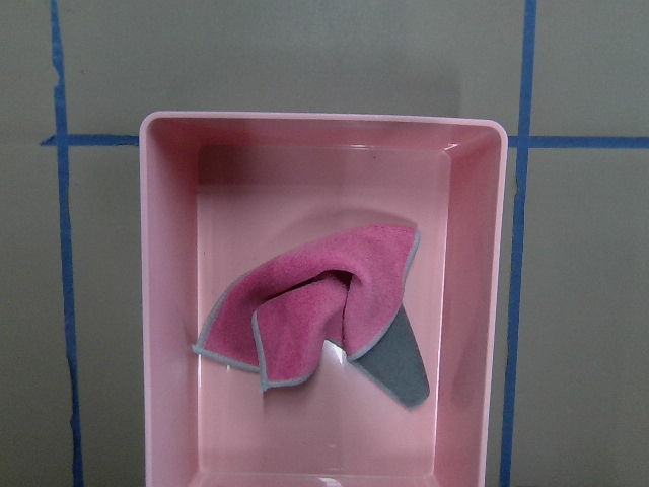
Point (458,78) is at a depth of 16.1 inches.
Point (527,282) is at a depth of 16.8 inches.
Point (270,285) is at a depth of 15.5 inches.
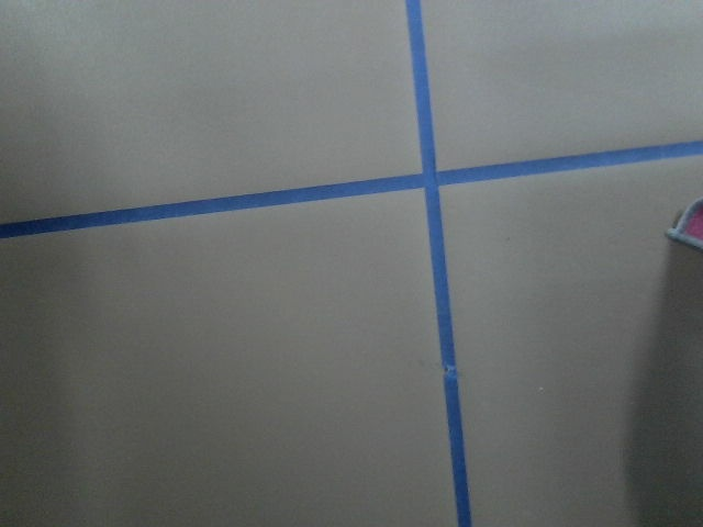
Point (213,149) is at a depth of 14.0 inches.
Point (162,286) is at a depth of 14.3 inches.
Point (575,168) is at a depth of 13.8 inches.
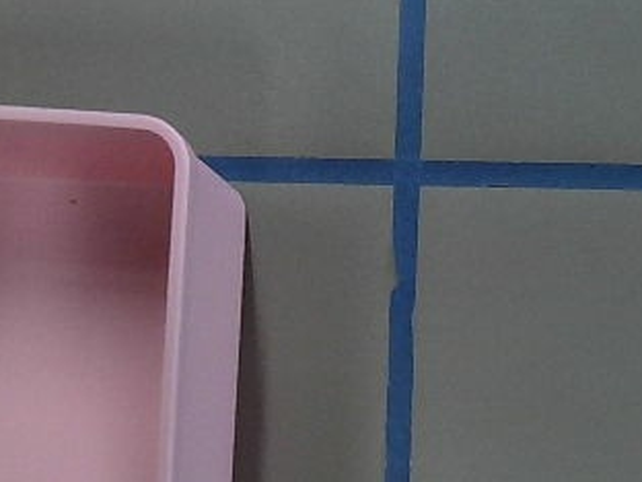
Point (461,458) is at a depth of 14.4 inches.
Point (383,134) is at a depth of 14.8 inches.
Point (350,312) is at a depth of 14.8 inches.
